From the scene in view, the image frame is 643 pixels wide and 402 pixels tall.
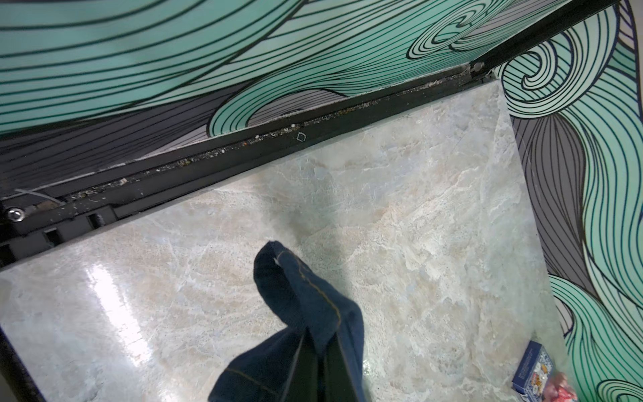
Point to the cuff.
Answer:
(295, 278)

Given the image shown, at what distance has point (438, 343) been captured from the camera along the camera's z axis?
341 mm

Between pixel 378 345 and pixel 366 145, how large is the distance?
0.24 m

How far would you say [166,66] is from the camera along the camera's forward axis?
13.2cm

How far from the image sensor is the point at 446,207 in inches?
14.00

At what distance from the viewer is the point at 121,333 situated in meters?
0.19

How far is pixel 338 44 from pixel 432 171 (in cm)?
23.5

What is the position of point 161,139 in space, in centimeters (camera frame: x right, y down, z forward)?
(-15.1, -6.1, 21.9)

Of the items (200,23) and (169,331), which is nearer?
(200,23)

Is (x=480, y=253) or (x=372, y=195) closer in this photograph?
(x=372, y=195)

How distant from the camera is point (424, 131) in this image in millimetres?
340

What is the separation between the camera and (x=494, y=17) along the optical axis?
0.27m

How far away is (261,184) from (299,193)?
4.4 centimetres

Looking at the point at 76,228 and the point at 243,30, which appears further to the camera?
the point at 76,228

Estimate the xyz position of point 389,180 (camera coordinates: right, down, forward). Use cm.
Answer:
(10.1, -3.4, 31.1)

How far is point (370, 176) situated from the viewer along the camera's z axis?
0.30 meters

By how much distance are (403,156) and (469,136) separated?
15.6 cm

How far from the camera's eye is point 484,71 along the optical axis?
1.470 ft
